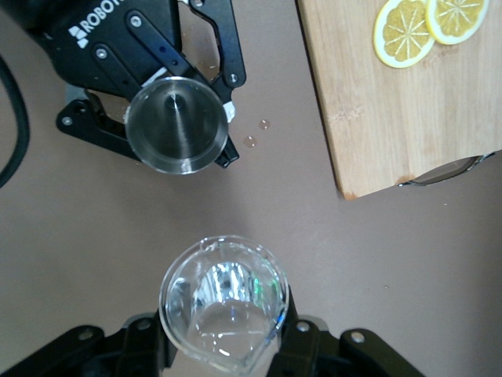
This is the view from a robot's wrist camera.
Question: How wide must the gripper open to fit around the upright steel cup? I need it in cm. Just the number.
Answer: 4.6

